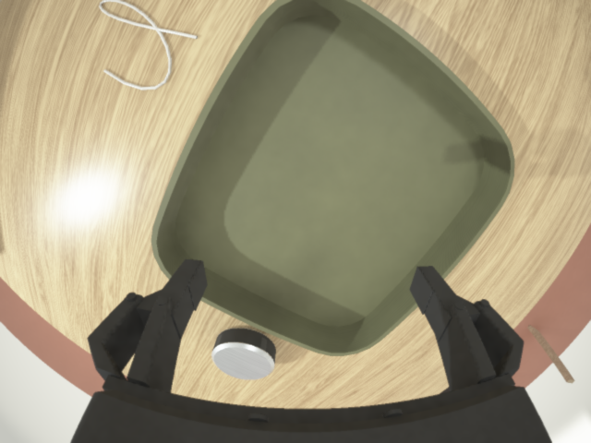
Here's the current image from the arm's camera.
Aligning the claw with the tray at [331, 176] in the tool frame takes one inch right and one inch up.
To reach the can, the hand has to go left.
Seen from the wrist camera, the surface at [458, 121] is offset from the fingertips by six inches right.
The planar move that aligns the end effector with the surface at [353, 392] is four inches right and fourteen inches down.
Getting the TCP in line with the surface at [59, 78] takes twelve inches left and six inches up.
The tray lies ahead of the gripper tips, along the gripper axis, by five inches.
